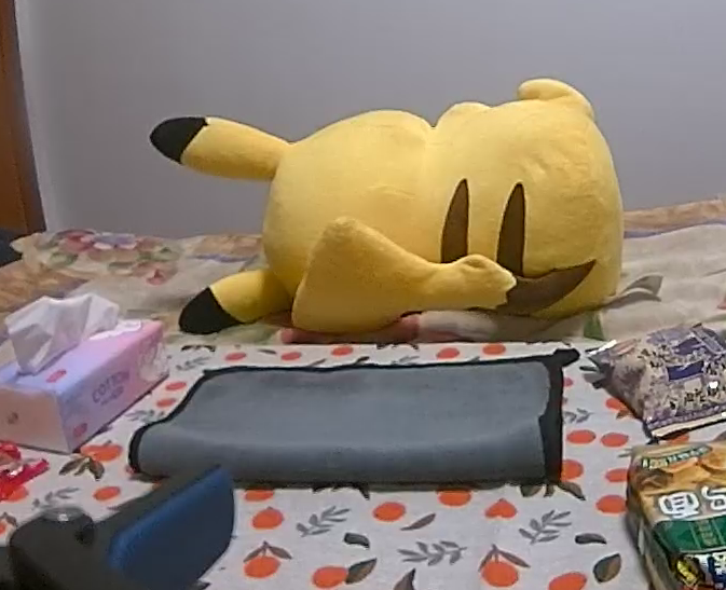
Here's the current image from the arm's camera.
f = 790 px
Input: how far away is the spot at pixel (700, 165) from the camera in this shot
a) 307.0 cm
b) 171.2 cm
Output: b
Input: Which sits further from the lens, the spot at pixel (357, 421) or the spot at pixel (559, 22)?
a) the spot at pixel (559, 22)
b) the spot at pixel (357, 421)
Output: a
Input: Say the depth of the spot at pixel (159, 162).
a) 408.4 cm
b) 205.5 cm
Output: b
Input: please estimate depth for the spot at pixel (430, 354)
a) 46.6 cm
b) 71.2 cm
Output: b
Input: Estimate the distance between the camera and the spot at pixel (279, 505).
a) 49.9 cm
b) 33.7 cm
Output: a
Input: From where this photo was taken, how far away is the spot at pixel (434, 189)?
a) 79.8 cm
b) 42.0 cm
Output: a
Input: Checking: how far is the spot at pixel (434, 189) from the spot at pixel (700, 165)?
a) 116.9 cm
b) 54.6 cm
Output: a
Input: Let me check the distance from the spot at pixel (559, 22) to the spot at pixel (430, 354).
a) 212.9 cm
b) 124.8 cm
Output: b
